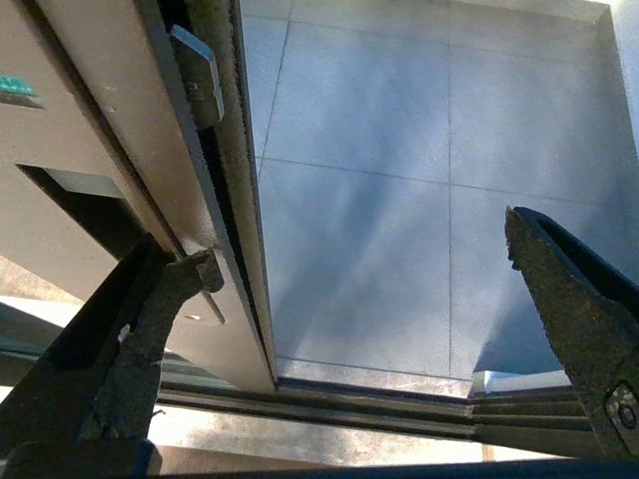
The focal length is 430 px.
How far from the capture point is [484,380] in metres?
1.140

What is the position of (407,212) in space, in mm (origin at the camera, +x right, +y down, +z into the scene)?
(278, -85, 1354)

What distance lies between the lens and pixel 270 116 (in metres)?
1.444

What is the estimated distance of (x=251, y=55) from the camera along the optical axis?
4.986 feet

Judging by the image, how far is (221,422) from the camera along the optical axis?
1083 millimetres

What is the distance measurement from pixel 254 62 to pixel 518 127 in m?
0.953

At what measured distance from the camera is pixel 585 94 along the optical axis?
5.082 feet

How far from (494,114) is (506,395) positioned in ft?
3.160

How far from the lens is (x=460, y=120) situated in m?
1.479

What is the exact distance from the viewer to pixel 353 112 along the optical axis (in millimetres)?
1463

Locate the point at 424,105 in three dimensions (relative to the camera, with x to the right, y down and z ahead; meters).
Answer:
(0.365, -0.468, 1.490)

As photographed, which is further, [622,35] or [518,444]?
[622,35]

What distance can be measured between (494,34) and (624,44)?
449 mm

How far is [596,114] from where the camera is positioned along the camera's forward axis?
4.997 feet

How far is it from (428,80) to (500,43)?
350 millimetres

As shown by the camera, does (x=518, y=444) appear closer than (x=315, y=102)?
Yes

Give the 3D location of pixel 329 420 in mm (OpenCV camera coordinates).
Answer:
(26, 468, 1102)

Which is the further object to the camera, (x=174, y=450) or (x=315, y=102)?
(x=315, y=102)

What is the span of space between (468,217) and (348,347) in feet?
1.851

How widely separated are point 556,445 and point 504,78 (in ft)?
4.095

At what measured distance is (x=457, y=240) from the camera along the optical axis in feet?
4.381
